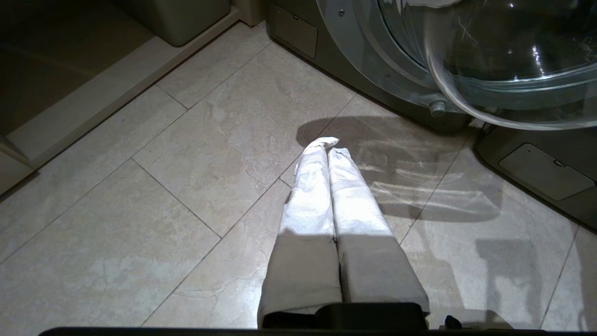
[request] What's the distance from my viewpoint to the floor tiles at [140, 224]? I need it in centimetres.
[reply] About 75.6 centimetres.
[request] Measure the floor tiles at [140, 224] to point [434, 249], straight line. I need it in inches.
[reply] About 28.3 inches.
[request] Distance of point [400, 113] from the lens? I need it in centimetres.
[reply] About 92.1 centimetres.
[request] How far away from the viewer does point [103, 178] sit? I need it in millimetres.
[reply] About 803 millimetres.
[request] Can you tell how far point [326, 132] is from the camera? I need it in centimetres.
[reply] About 88.2 centimetres.
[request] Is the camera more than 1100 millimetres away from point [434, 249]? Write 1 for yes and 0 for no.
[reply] 0
